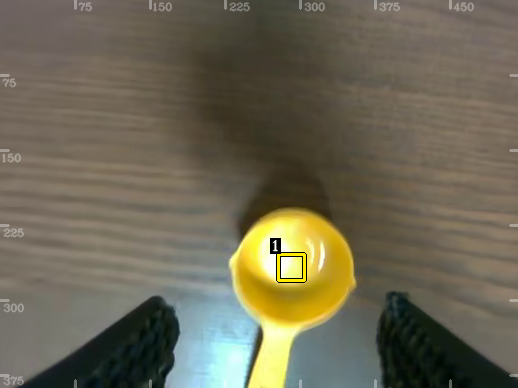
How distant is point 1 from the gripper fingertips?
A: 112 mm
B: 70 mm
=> A
